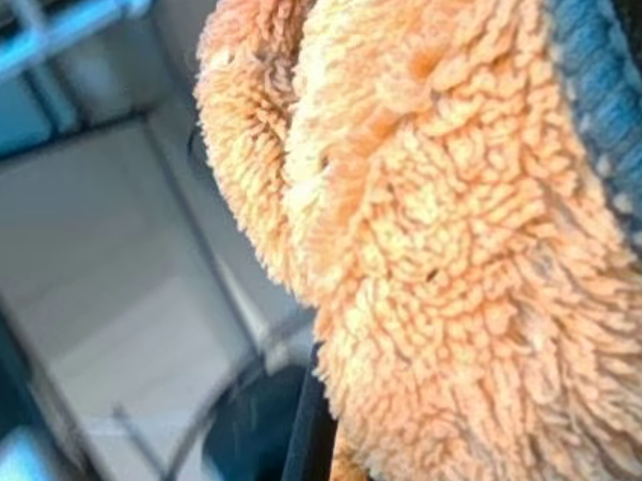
Comparing the point at (0,410) with the point at (70,91), the nearer to the camera is the point at (0,410).
The point at (0,139) is at a depth of 2.15 m.
The distance from the point at (70,91) to the point at (56,342) is 0.69 m.
From the point at (0,139) to the point at (0,410) it is 1.77 m.
The range from the camera to the point at (56,342) is 2.54 m.
The camera sees the point at (106,120) at a depth of 2.17 m.
